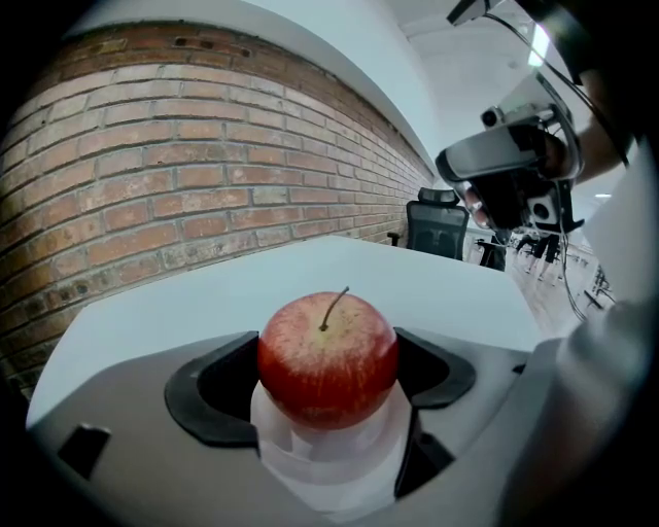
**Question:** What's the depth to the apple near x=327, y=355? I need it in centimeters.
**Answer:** 7.1 centimeters

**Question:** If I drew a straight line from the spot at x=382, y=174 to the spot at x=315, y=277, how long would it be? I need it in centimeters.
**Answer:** 84.1 centimeters

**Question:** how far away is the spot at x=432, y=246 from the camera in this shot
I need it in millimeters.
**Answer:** 1042 millimeters

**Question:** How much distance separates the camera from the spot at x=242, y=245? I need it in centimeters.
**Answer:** 36.8 centimeters

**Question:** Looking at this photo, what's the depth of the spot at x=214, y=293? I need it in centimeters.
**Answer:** 21.3 centimeters

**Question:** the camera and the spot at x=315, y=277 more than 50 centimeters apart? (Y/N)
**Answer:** N

